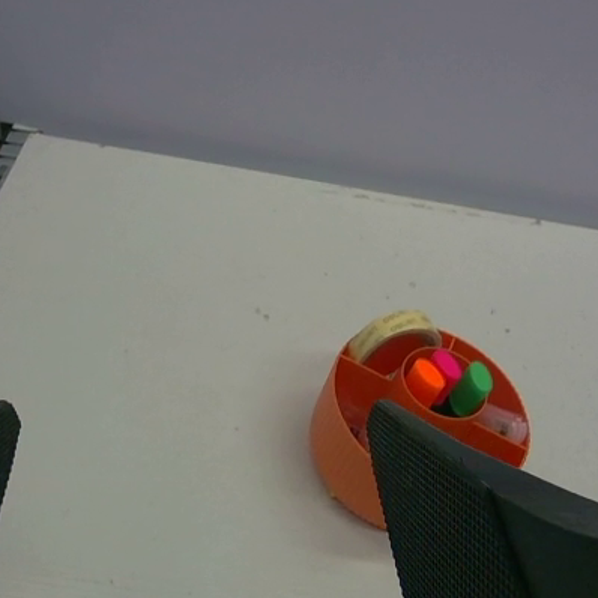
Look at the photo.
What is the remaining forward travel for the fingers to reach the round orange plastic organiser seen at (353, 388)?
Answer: 18.9 centimetres
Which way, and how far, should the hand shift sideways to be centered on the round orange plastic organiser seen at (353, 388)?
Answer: right by 11.2 centimetres
